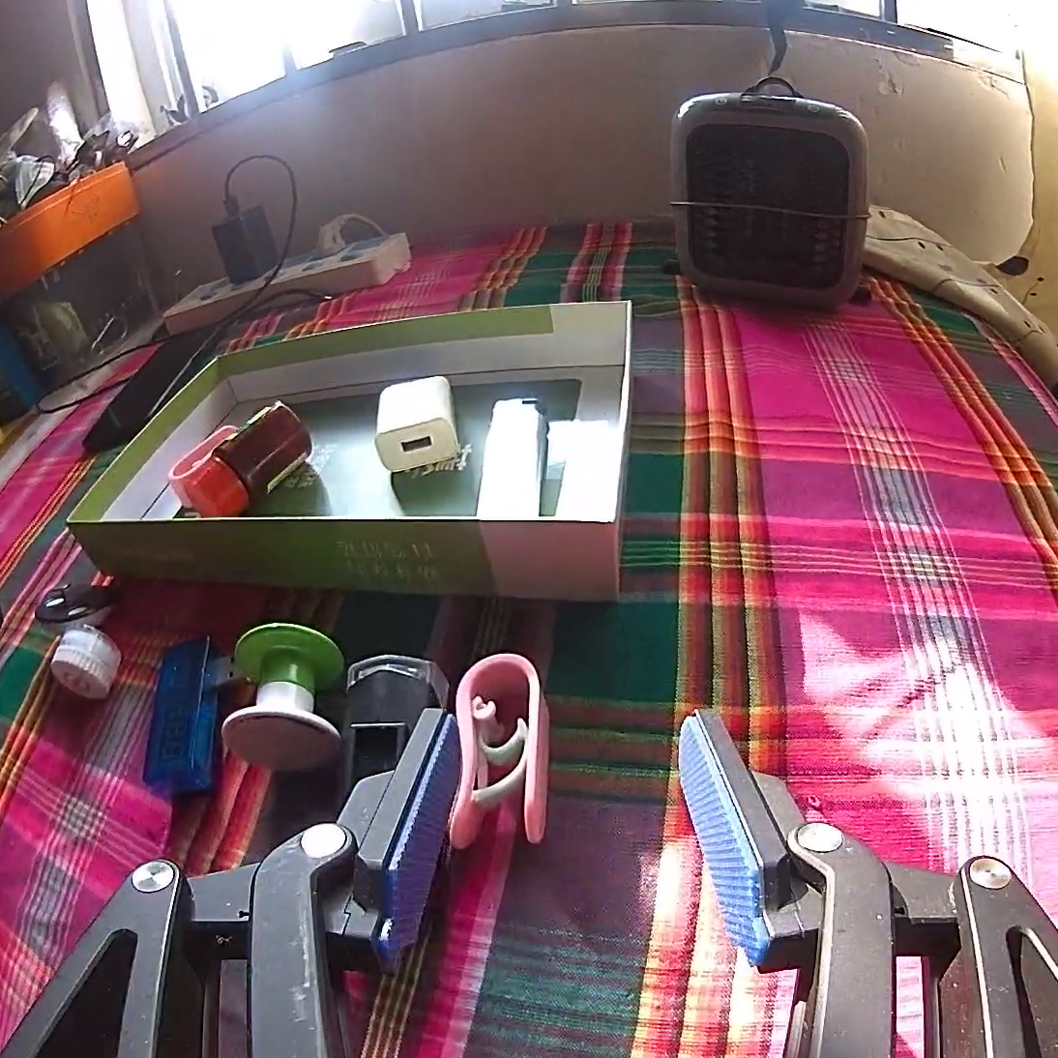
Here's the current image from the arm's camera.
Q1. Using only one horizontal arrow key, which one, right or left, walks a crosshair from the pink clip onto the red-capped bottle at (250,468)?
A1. left

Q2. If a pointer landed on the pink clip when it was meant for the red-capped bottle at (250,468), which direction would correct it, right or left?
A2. left

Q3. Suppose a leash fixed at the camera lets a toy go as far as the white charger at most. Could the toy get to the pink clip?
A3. yes

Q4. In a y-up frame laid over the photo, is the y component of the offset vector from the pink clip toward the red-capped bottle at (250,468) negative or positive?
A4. positive

